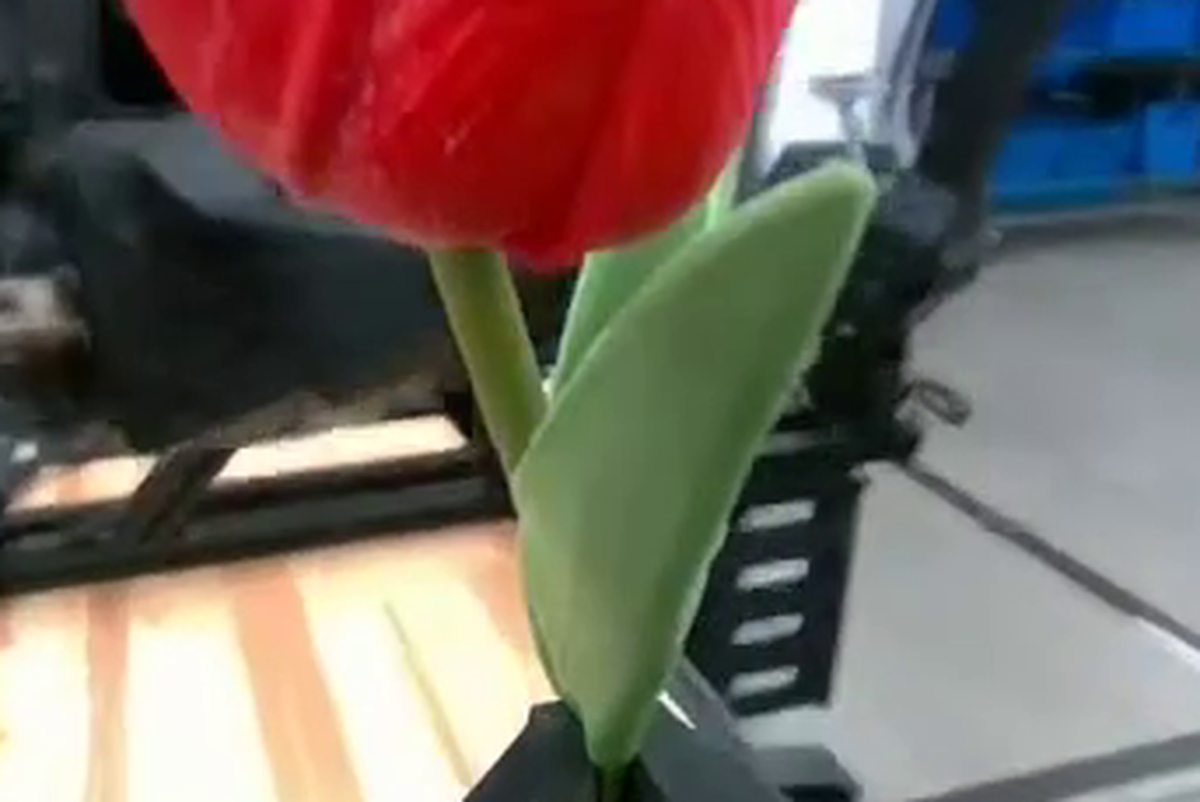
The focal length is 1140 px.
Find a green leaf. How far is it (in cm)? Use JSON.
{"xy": [676, 393], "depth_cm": 8.6}
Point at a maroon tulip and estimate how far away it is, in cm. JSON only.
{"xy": [481, 75], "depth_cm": 7.6}
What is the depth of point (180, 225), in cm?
18.6
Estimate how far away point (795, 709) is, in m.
0.80
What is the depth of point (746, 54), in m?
0.08
